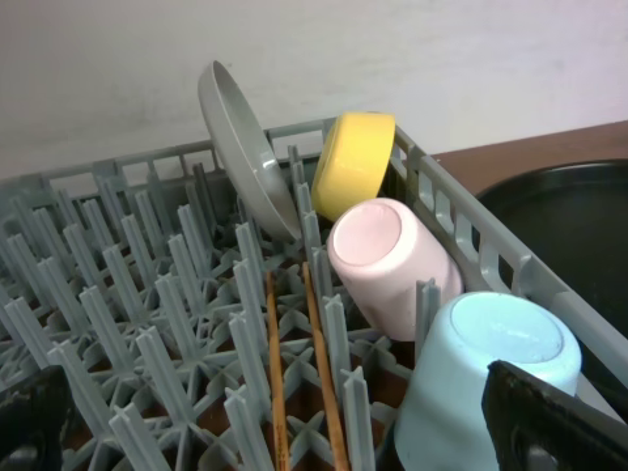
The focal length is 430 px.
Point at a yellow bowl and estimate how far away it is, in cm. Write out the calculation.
Position in the image: (360, 139)
Endpoints: (334, 220), (370, 112)
Apparent size = √((370 − 334)² + (220 − 112)²) = 114 px
True size ≈ 10.1 cm
Depth = focal length × true size / apparent size = 430 × 10.1 / 114 = 38.1 cm
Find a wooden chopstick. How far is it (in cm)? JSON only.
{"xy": [330, 406], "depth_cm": 25.7}
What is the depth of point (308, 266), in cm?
39.9
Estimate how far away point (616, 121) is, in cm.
60.9
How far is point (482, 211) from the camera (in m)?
0.274
